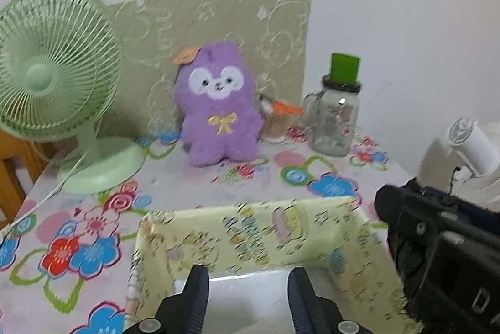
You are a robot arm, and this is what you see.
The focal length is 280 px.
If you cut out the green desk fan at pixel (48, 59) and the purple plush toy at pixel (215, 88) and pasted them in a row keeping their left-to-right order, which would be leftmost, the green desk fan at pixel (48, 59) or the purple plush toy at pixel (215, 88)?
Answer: the green desk fan
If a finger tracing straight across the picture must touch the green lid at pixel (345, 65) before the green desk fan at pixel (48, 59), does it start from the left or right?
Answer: right
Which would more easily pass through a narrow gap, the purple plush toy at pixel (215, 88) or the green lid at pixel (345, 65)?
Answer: the green lid
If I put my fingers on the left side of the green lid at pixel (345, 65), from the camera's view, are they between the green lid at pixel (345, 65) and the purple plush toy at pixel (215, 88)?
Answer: yes
